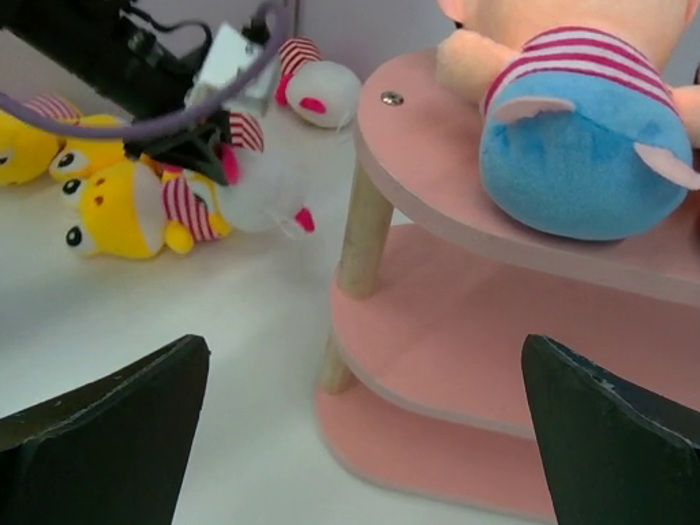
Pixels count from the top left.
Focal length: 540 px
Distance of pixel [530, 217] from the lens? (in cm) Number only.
22.1
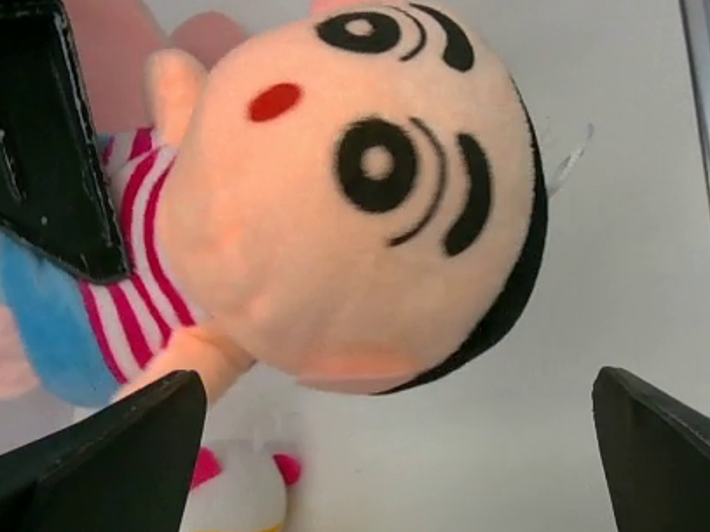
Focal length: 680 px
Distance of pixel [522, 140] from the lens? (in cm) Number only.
17.3
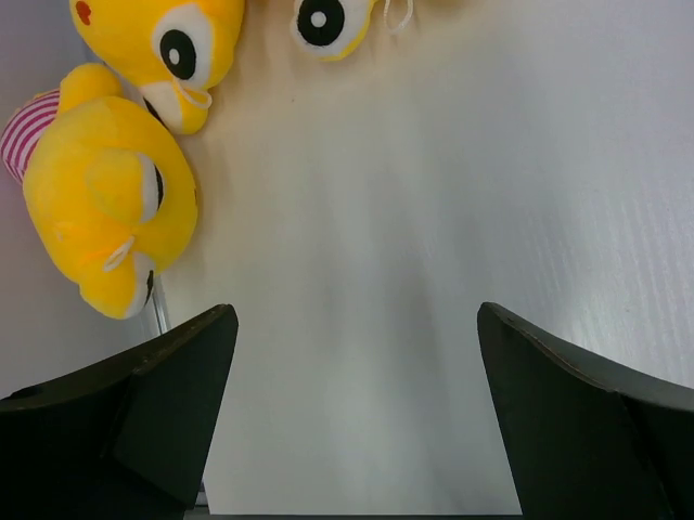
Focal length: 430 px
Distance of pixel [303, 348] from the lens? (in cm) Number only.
26.9
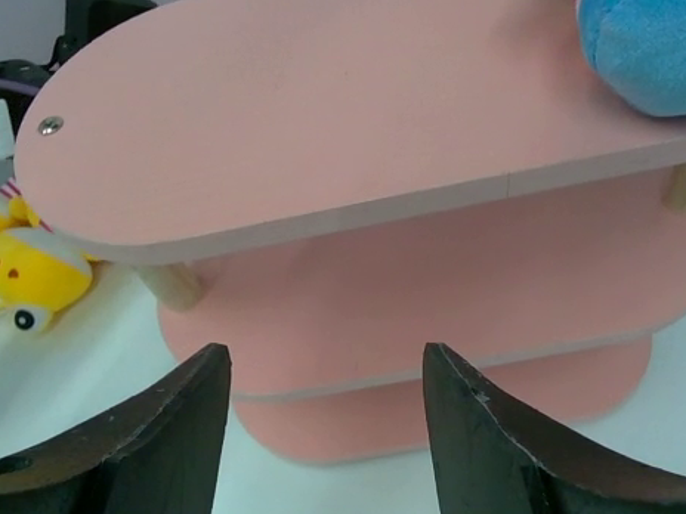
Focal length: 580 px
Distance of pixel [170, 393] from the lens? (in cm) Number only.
10.5
